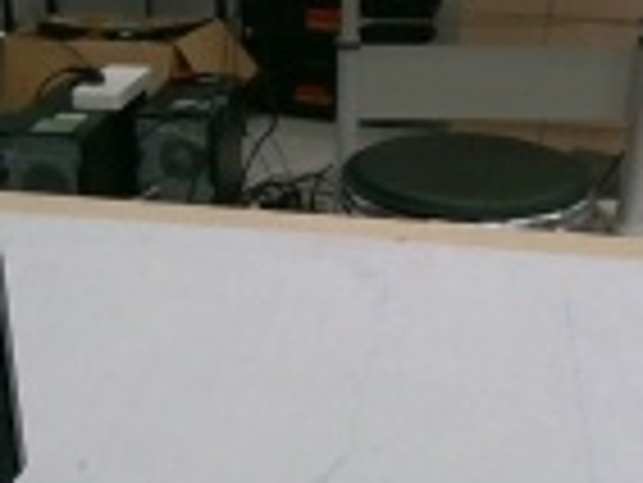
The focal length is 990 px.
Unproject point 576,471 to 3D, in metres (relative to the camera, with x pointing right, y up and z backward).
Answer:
(0.075, -0.068, -0.290)

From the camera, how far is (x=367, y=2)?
272.7cm

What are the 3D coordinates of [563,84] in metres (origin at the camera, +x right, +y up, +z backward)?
(0.467, 0.304, -1.934)

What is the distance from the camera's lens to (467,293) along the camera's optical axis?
402 mm

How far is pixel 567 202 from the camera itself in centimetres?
118.5

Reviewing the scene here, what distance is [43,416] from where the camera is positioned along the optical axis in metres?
0.313

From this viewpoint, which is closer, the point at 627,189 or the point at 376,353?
the point at 376,353

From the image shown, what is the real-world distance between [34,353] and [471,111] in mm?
1674

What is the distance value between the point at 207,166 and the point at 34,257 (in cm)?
138.9

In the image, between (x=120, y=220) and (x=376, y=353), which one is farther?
(x=120, y=220)

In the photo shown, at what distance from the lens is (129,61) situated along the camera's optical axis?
2.607 meters

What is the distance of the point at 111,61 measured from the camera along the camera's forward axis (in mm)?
2613

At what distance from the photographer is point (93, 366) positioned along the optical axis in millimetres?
344

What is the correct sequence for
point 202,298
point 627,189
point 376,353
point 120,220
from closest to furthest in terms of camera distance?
point 376,353 < point 202,298 < point 120,220 < point 627,189

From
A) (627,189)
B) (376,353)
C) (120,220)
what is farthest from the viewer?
(627,189)

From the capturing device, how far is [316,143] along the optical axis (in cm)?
281.3

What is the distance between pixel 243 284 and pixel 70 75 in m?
1.599

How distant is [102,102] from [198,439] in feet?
4.920

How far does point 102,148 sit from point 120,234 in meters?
1.289

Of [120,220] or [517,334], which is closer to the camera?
[517,334]

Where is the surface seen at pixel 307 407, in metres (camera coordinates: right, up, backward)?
(-0.005, -0.054, -0.321)

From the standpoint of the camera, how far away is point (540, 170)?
1.267 m

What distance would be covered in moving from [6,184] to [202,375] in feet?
4.693
